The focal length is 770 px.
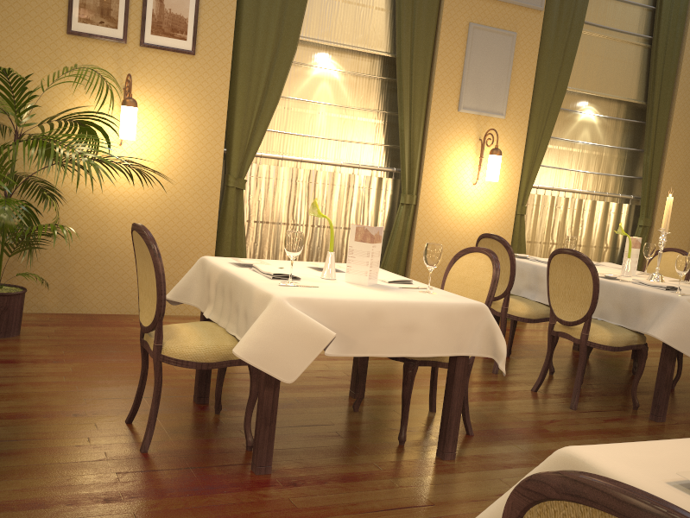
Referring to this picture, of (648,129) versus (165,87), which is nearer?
(165,87)

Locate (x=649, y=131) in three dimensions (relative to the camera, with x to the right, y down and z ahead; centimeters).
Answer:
(314, -131, 802)

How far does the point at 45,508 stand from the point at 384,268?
456cm

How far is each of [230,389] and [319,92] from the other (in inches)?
125

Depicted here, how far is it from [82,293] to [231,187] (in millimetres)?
1411

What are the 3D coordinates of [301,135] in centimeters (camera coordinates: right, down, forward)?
(-37, -104, 649)

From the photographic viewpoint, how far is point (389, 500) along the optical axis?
3009 millimetres

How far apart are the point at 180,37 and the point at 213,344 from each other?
3.26 meters

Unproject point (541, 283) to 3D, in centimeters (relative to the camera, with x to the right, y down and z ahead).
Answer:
(140, 18, 548)

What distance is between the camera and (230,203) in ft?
20.1

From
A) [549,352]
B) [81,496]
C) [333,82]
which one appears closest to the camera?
[81,496]

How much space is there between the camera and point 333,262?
3615 mm

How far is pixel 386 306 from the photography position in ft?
10.5

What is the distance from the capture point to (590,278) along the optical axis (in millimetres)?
4547

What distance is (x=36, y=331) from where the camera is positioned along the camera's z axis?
5.03 m

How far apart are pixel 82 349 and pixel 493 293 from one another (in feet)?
8.44

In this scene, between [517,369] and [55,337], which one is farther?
[517,369]

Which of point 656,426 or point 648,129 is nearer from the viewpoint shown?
point 656,426

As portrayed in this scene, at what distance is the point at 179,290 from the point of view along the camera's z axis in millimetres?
3959

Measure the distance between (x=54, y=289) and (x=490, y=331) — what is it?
3.55m

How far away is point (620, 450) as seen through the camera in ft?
5.19

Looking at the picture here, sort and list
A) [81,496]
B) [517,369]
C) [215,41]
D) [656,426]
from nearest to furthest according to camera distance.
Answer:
[81,496], [656,426], [517,369], [215,41]

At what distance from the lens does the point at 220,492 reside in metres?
2.90
